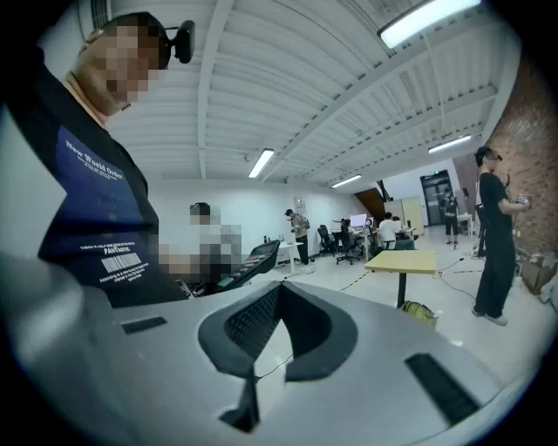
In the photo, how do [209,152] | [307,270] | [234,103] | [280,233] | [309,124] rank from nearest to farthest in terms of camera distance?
1. [234,103]
2. [309,124]
3. [209,152]
4. [307,270]
5. [280,233]

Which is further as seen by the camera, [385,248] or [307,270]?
[307,270]

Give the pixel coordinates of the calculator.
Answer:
(254, 260)

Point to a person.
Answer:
(497, 236)

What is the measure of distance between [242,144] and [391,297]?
3.38 meters

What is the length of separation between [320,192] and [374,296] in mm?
3933

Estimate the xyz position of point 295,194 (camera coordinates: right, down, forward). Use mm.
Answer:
(514, -863, 4159)

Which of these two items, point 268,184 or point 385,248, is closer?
point 385,248

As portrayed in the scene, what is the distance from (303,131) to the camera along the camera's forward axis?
77.64 inches

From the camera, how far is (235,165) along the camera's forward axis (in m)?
2.96

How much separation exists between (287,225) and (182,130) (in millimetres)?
3339

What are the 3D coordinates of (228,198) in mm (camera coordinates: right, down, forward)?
(-1319, -613, 3304)

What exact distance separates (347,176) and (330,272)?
344.8 centimetres

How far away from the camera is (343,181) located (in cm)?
391.3

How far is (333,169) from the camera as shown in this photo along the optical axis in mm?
3797

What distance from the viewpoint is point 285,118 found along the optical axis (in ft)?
5.66

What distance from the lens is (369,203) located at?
594.9cm

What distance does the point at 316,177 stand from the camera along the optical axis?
4.35 meters

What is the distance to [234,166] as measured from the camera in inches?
119.26
